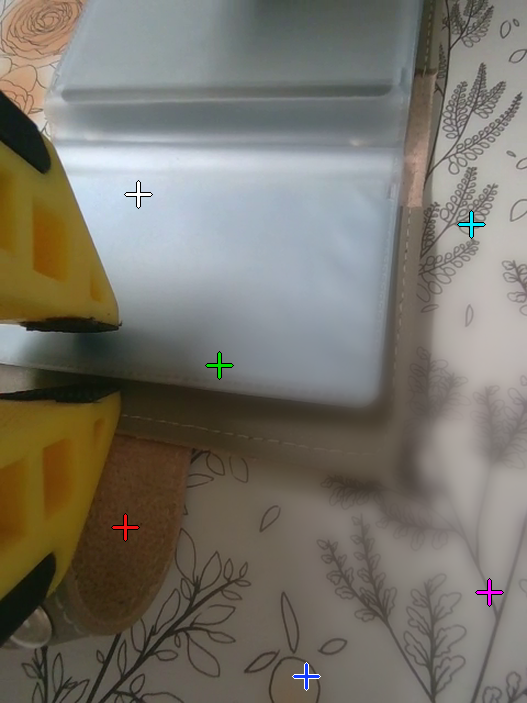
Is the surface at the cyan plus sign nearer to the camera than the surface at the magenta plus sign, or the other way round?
the surface at the magenta plus sign
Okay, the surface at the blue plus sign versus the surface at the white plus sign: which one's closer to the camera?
the surface at the blue plus sign
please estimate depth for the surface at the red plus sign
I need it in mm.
84 mm
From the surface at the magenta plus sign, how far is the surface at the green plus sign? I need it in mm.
63 mm
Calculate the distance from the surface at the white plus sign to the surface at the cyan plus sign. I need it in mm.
78 mm
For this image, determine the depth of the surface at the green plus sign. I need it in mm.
84 mm
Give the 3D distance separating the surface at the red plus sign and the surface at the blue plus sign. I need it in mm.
42 mm
